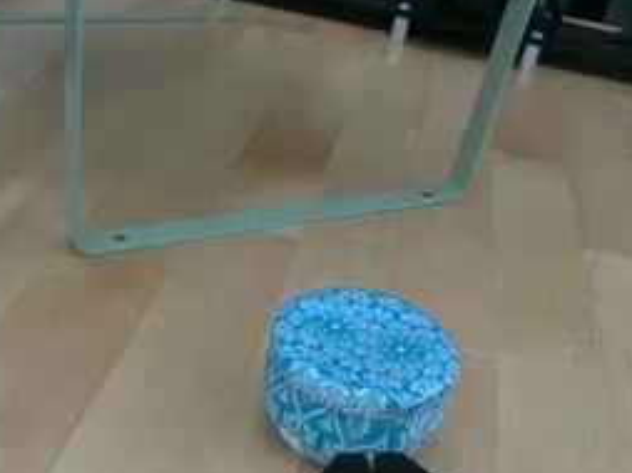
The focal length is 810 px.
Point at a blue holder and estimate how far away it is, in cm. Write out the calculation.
Position in the image: (364, 354)
Edges: (267, 375), (459, 375)
Apparent size = 459 - 267 = 192 px
True size ≈ 6.1 cm
Depth = focal length · true size / apparent size = 810 · 6.1 / 192 = 25.7 cm
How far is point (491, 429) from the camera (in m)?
0.295
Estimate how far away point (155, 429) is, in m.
0.270
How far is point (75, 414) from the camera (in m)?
0.270
